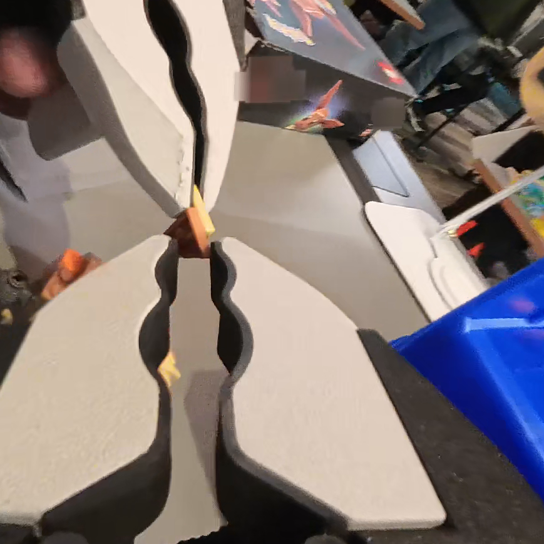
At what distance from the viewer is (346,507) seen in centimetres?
6.7

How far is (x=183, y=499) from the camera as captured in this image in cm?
20.7

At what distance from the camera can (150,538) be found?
0.188 metres

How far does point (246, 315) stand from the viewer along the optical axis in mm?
99

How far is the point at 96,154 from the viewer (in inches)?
11.41

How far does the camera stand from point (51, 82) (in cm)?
14.1

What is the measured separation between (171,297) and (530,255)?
6.050ft

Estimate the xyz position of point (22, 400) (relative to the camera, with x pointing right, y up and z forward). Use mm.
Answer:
(-39, -20, 73)

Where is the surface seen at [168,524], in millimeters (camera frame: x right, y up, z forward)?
(-43, -101, 197)

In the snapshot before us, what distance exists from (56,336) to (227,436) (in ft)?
0.121

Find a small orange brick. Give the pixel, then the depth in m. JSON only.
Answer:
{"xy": [189, 236], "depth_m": 0.139}

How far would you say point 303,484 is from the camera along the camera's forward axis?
6.9cm

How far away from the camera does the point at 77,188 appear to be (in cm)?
26.5
